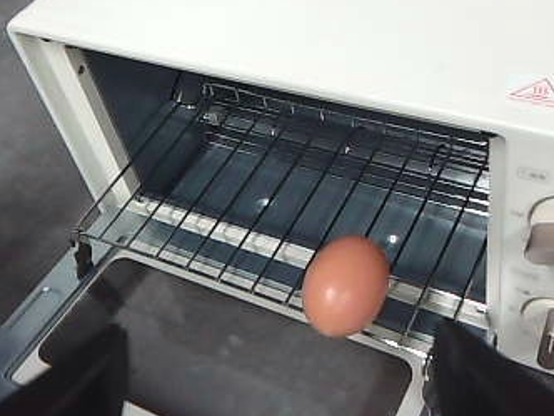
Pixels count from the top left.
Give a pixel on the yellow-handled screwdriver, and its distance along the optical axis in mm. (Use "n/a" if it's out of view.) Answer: n/a
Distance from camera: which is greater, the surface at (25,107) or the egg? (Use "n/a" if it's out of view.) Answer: the surface at (25,107)
